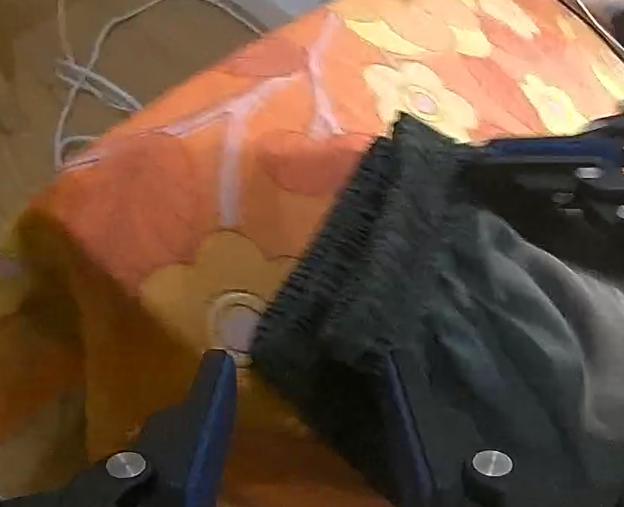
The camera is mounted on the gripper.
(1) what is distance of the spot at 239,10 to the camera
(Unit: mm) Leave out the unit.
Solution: 803
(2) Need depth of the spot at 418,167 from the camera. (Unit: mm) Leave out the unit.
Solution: 175
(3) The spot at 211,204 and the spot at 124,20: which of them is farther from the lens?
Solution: spot at 124,20
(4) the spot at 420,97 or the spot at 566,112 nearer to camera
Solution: spot at 420,97
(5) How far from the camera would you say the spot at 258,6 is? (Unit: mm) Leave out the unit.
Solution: 794
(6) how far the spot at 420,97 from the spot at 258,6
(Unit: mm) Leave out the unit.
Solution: 646
